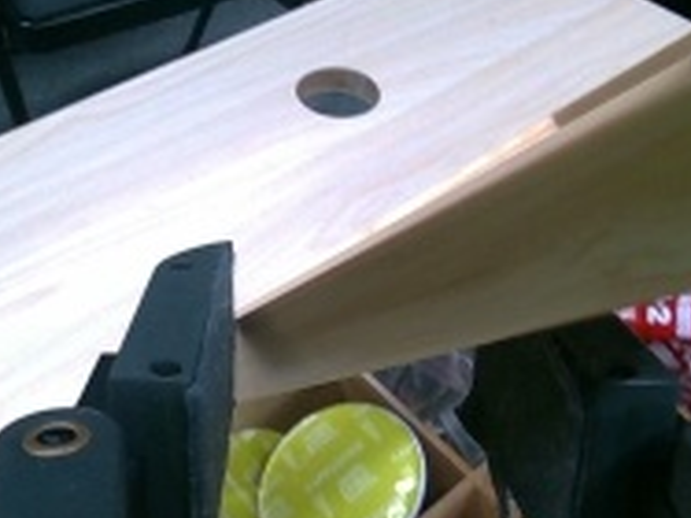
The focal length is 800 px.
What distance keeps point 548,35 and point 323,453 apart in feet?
1.273

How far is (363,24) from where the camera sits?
0.534 m

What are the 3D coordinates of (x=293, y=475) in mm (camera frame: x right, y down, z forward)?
(-16, 67, 246)

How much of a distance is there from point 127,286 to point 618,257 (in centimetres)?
33.3

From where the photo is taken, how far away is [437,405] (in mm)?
254

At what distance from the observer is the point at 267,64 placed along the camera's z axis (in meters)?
0.495

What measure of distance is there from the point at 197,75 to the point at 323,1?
11.9 centimetres

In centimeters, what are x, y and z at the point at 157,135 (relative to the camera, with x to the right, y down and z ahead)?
(-10.6, -6.9, 44.1)

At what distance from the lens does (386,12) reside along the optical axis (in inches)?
21.49

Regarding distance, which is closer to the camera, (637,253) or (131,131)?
(637,253)

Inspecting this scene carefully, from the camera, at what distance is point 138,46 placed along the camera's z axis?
157.7cm

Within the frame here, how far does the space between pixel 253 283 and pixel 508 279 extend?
315mm

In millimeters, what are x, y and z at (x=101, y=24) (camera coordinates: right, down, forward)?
(-297, -285, 956)

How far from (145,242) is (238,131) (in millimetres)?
97

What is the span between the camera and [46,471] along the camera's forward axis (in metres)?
0.064

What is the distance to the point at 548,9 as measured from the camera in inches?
22.33

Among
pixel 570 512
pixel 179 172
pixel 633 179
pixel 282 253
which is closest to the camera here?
pixel 633 179

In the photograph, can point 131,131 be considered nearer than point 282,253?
No

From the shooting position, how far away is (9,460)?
0.065 m

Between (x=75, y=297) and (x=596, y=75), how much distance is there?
0.348 metres

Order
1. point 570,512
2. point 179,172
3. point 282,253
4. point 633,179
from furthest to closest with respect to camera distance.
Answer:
point 179,172, point 282,253, point 570,512, point 633,179

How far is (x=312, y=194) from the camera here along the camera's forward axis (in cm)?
42.0
